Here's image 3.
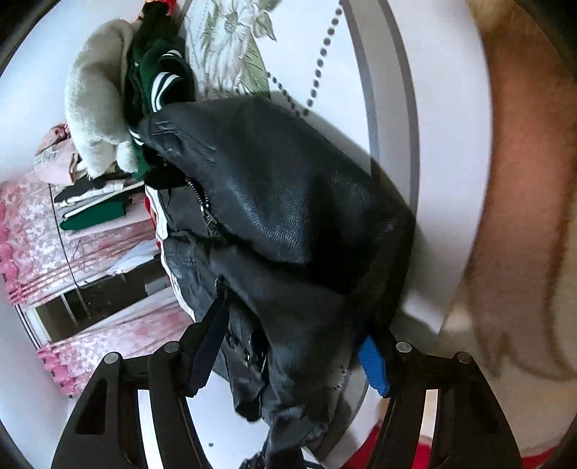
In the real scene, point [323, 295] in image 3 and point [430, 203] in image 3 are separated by 52 mm, point to point.
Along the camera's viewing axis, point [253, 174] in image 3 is 88 mm out.
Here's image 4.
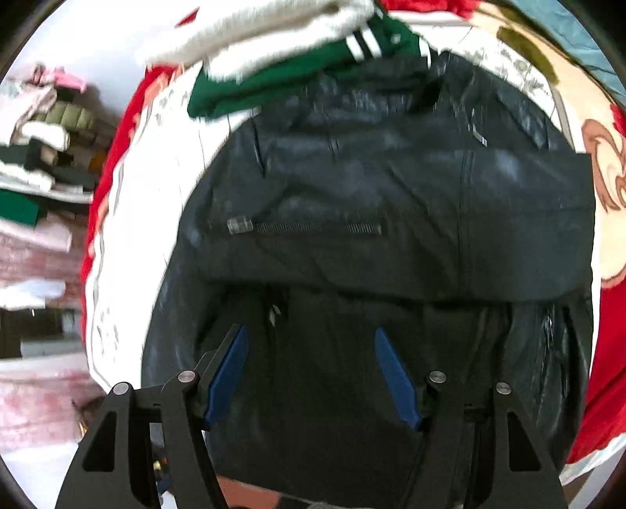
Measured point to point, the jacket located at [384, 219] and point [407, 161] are 68 mm apart.
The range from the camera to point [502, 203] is 174 mm.
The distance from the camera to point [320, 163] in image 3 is 76 mm.
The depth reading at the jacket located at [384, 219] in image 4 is 218 mm.
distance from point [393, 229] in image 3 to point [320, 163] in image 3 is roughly 35 mm
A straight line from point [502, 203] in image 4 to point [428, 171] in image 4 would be 85 mm long.
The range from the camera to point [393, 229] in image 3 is 72 mm.
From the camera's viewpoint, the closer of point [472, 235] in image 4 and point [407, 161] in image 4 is point [472, 235] in image 4.
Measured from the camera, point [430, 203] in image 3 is 63 mm away.
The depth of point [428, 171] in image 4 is 203 mm.
